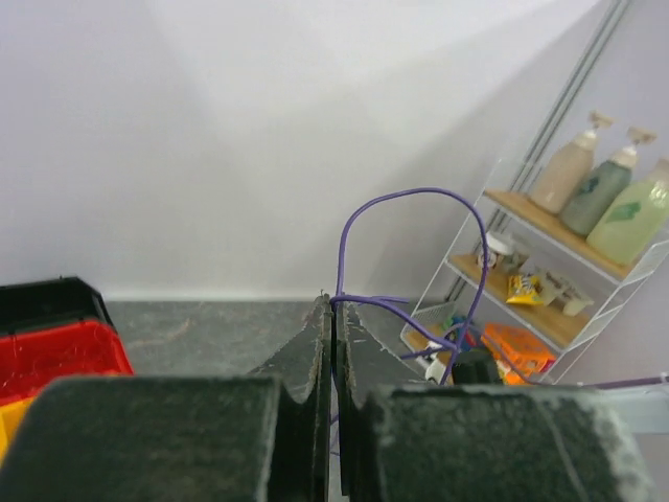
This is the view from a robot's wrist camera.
1. Can you tell how far the spot at pixel [233, 312] is from the camera? I need it in cm. Format: JSON
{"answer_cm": 90.2}
2. Measure how far the spot at pixel [212, 327] and the spot at pixel [237, 140] are from each other. I need it in cm. Format: JSON
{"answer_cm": 37.9}
3. Quick one: depth of the spot at pixel [303, 45]? I need it in cm. Format: JSON
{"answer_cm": 71.4}
4. What's the camera's distance to the spot at pixel [188, 197]? I need it in cm. Format: JSON
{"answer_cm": 78.7}
5. Out of the spot at pixel [237, 140] and the spot at pixel [478, 132], which one is the farther away? Format: JSON
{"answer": "spot at pixel [478, 132]"}
6. Could you figure out which of the spot at pixel [212, 327] and the spot at pixel [296, 32] is farther away? Format: JSON
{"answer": "spot at pixel [212, 327]"}
